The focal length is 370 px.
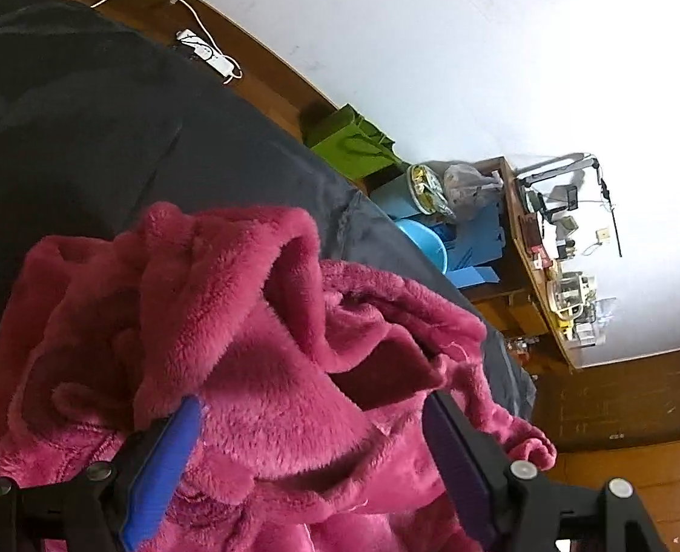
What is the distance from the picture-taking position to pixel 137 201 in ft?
0.586

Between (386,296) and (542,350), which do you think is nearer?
(386,296)

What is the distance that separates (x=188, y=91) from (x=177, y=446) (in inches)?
8.88

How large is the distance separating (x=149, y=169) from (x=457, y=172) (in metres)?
1.475

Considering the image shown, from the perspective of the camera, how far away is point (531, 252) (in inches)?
54.09

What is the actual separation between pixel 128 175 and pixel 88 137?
3.4 centimetres

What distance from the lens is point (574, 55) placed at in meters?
0.929

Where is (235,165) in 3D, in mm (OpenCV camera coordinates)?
(-68, -74, 233)

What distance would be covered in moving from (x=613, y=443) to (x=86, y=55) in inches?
158.74

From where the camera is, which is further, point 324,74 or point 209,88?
point 324,74

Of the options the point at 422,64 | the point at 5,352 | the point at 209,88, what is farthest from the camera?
the point at 422,64

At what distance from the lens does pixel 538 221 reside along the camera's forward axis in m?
1.402

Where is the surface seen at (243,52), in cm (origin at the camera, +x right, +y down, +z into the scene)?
(-33.4, -81.3, 114.1)

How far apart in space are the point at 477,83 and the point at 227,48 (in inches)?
35.40

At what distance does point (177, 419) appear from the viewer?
3.15 inches

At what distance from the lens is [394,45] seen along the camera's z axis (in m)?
1.076

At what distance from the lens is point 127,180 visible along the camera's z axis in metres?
0.175

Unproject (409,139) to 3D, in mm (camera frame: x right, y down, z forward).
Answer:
(289, -558, 1436)

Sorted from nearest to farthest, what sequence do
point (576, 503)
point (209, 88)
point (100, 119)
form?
point (576, 503) → point (100, 119) → point (209, 88)

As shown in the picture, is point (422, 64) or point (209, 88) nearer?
point (209, 88)

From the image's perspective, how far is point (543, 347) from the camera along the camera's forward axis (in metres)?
2.021

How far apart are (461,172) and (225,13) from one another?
1.107 meters

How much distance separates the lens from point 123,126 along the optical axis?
0.177m
